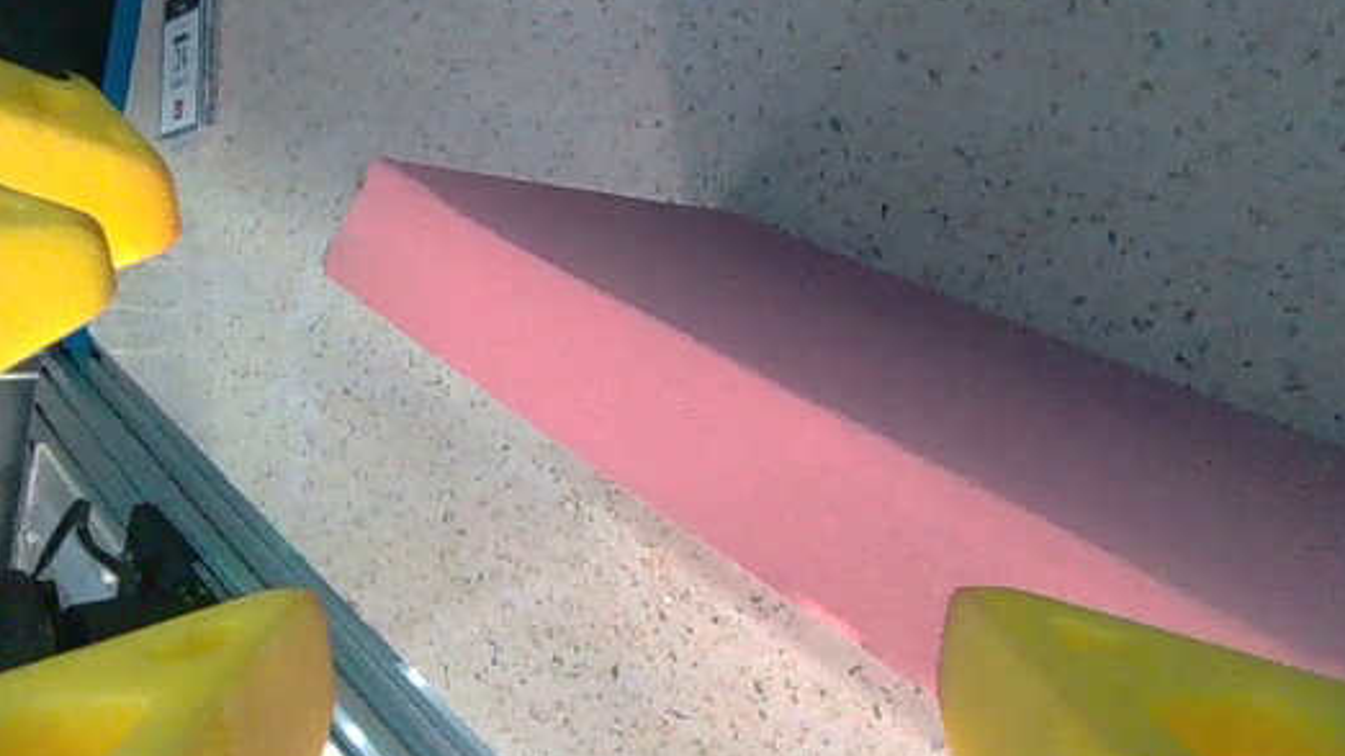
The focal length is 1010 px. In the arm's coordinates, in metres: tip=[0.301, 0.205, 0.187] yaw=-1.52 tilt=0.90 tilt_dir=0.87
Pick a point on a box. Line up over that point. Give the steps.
Box: pixel (873, 410)
Going straight down, the gripper lands at: (881, 565)
Offset right in the picture ≈ -0.005 m
Offset up in the picture ≈ 0.019 m
Picture right, in the arm's axes = (cos(yaw), sin(yaw)) = (cos(-1.52), sin(-1.52)) = (0.051, -0.999)
Picture up, in the arm's axes = (-sin(yaw), cos(yaw)) = (0.999, 0.051)
Move = offset right × picture right + offset up × picture up = -0.005 × (0.051, -0.999) + 0.019 × (0.999, 0.051) = (0.019, 0.006) m
New position = tip + move = (0.301, 0.205) + (0.019, 0.006) = (0.320, 0.211) m
Distance to move = √(0.019² + 0.006²) = 0.01992 m
Already lined up (within 0.02 m)? 0.01992 < 0.02, so yes
